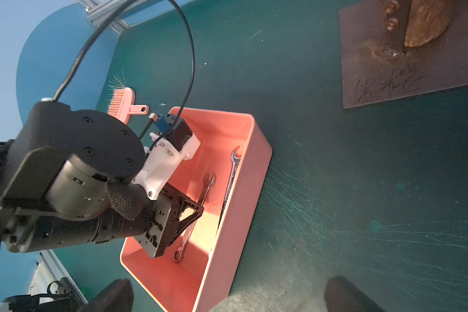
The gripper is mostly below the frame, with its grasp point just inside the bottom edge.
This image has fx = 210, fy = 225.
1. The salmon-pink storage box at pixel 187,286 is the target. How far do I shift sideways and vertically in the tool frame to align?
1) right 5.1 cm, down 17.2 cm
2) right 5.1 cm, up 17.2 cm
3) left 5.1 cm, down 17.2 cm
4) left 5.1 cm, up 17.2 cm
3
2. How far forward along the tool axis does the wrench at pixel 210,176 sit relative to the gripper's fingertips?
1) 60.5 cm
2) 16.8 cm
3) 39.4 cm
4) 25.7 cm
4
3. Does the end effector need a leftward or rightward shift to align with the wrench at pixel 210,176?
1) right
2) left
2
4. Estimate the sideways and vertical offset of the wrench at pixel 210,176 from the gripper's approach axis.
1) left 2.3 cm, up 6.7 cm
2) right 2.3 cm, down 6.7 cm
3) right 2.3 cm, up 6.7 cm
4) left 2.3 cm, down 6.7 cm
4
